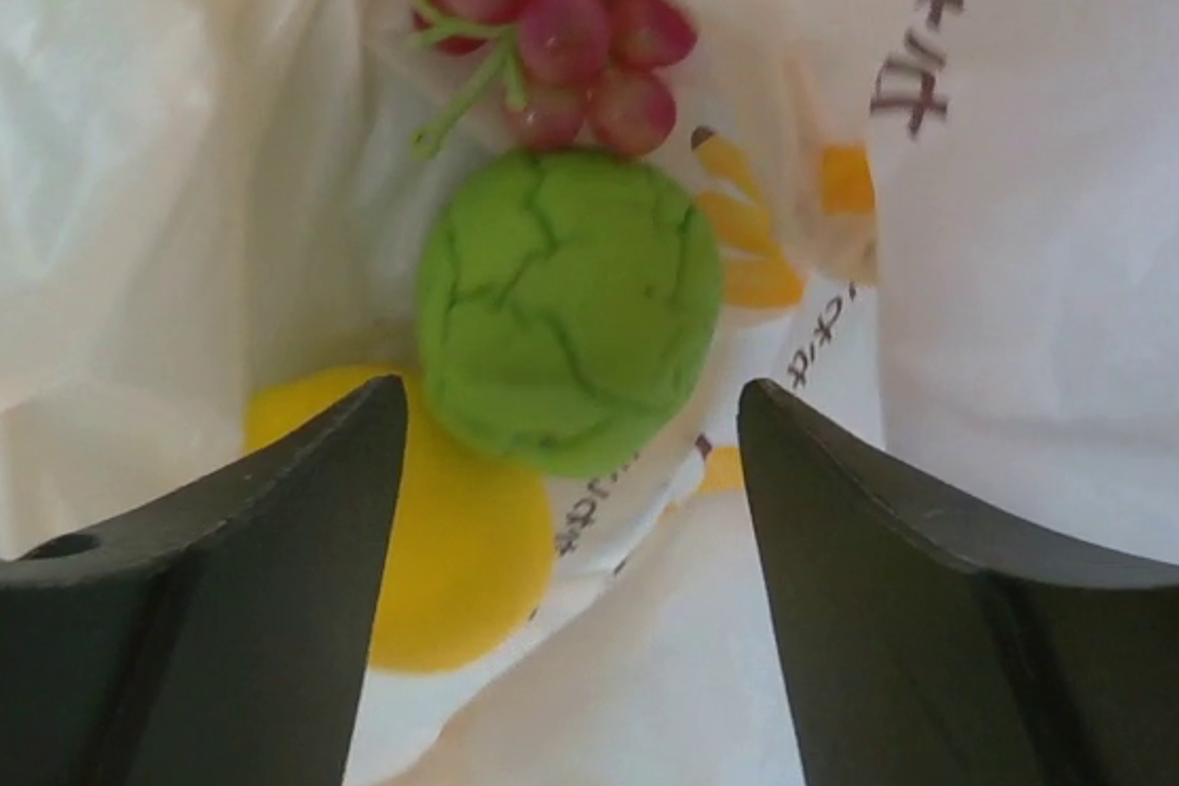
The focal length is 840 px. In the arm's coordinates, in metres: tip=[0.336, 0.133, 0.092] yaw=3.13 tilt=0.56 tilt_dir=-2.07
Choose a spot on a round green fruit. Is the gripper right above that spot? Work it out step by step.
Round green fruit: pixel (569, 307)
Spot straight below the gripper: (535, 320)
Gap right in the picture ≈ 0.007 m
Gap up in the picture ≈ 0.002 m
Picture right, in the arm's axes = (cos(yaw), sin(yaw)) = (cos(3.13), sin(3.13)) = (-1.000, 0.012)
Picture up, in the arm's axes = (-sin(yaw), cos(yaw)) = (-0.012, -1.000)
Move = gap right * picture right + gap up * picture up = 0.007 * (-1.000, 0.012) + 0.002 * (-0.012, -1.000) = (-0.007, -0.002) m
Goal = tip + move = (0.336, 0.133) + (-0.007, -0.002) = (0.329, 0.131) m
Length of the move = sqrt((-0.007)^2 + (-0.002)^2) = 0.007 m
Lined up (within 0.02 m)? 0.007 < 0.02, so yes
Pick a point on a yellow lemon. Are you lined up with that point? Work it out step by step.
Yellow lemon: pixel (470, 550)
Spot straight below the gripper: (535, 320)
Gap right in the picture ≈ -0.016 m
Gap up in the picture ≈ -0.060 m
Picture right, in the arm's axes = (cos(yaw), sin(yaw)) = (cos(3.13), sin(3.13)) = (-1.000, 0.012)
Picture up, in the arm's axes = (-sin(yaw), cos(yaw)) = (-0.012, -1.000)
Move = gap right * picture right + gap up * picture up = -0.016 * (-1.000, 0.012) + (-0.060) * (-0.012, -1.000) = (0.017, 0.060) m
Goal = tip + move = (0.336, 0.133) + (0.017, 0.060) = (0.353, 0.193) m
Length of the move = sqrt(0.017^2 + 0.060^2) = 0.062 m
Lined up (within 0.02 m)? 0.062 >= 0.02, so no
